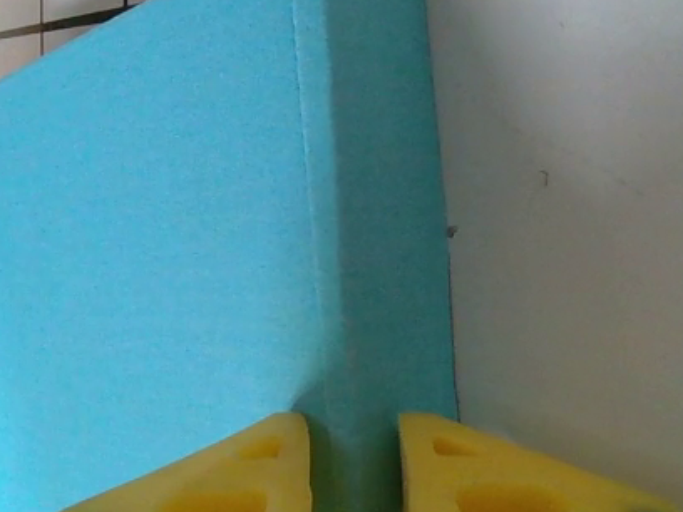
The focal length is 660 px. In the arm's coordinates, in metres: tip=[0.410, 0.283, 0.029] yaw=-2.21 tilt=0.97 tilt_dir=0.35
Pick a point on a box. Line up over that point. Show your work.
Box: at (114, 300)
Going straight down, the gripper lands at: (453, 420)
Offset right in the image ≈ -0.052 m
Offset up in the image ≈ 0.018 m
Image right, in the arm's axes = (cos(yaw), sin(yaw)) = (cos(-2.21), sin(-2.21)) = (-0.597, -0.803)
Image up, in the arm's axes = (-sin(yaw), cos(yaw)) = (0.803, -0.597)
Move = offset right × image right + offset up × image up = -0.052 × (-0.597, -0.803) + 0.018 × (0.803, -0.597) = (0.045, 0.031) m
Goal = tip + move = (0.410, 0.283) + (0.045, 0.031) = (0.455, 0.314) m
Length of the move = √(0.045² + 0.031²) = 0.055 m
Lined up before the move (within 0.02 m)? 0.055 ≥ 0.02, so no
